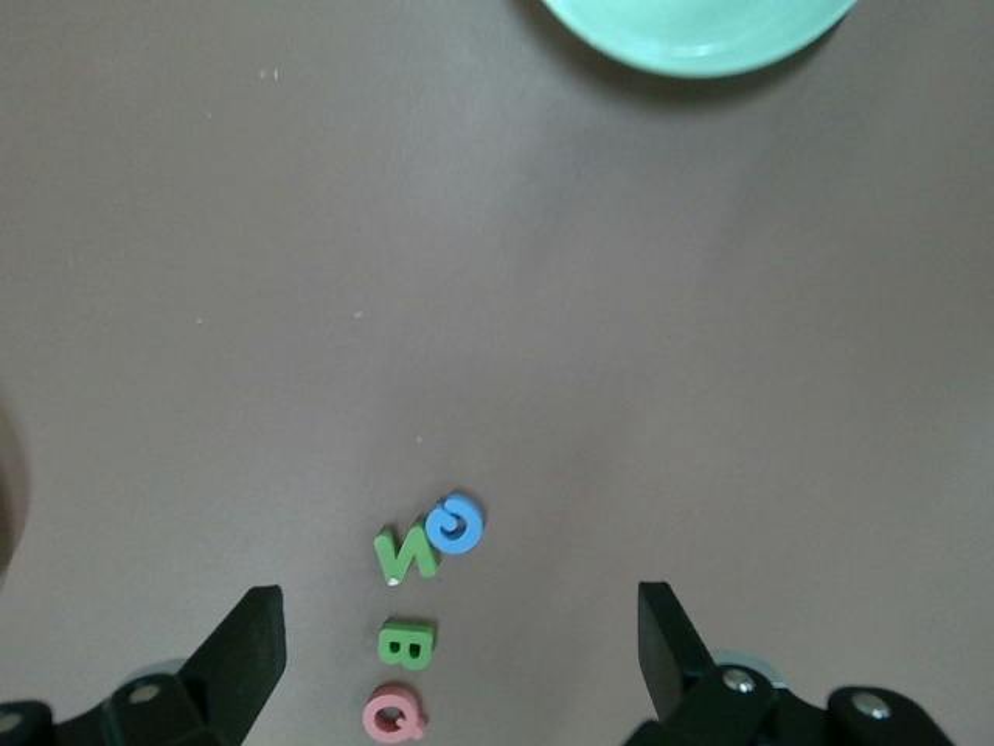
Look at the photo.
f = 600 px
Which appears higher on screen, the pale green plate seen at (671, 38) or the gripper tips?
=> the pale green plate seen at (671, 38)
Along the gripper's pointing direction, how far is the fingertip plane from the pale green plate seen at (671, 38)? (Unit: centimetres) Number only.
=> 16.3
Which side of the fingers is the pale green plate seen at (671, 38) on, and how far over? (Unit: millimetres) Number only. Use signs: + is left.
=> -99
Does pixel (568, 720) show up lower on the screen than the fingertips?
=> yes
